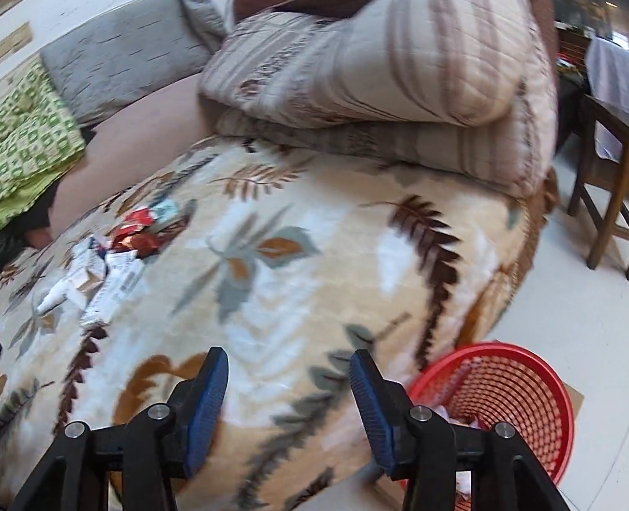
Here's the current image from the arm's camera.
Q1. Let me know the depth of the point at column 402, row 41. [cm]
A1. 19.5

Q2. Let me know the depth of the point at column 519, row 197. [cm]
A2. 30.3

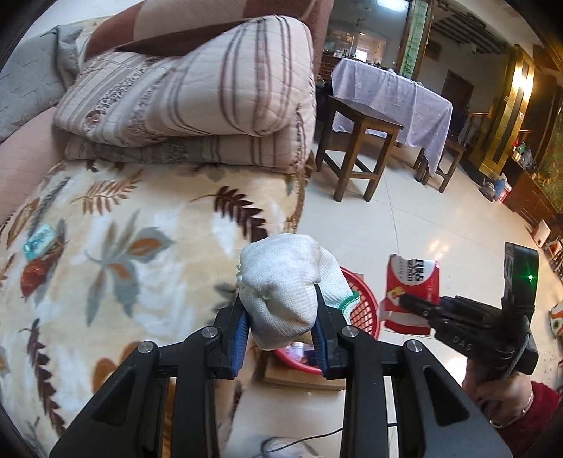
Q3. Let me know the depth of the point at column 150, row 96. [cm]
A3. 26.3

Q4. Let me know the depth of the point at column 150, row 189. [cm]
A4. 33.1

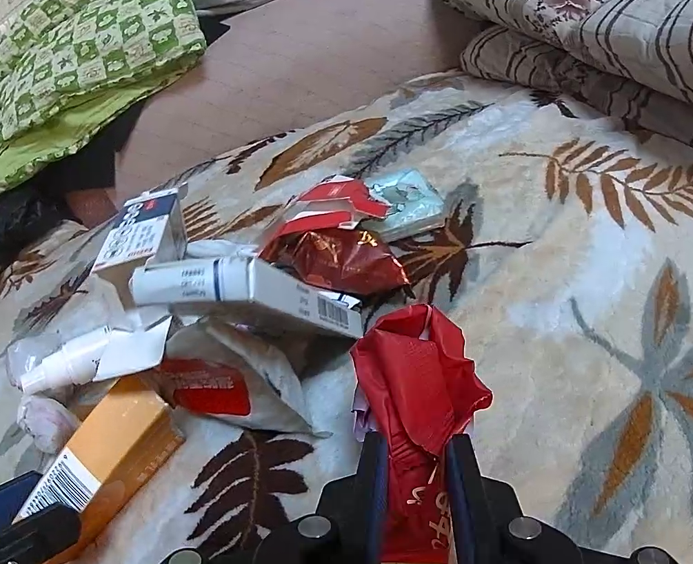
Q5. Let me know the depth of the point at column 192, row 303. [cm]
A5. 12.5

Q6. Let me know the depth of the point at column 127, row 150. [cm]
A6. 54.8

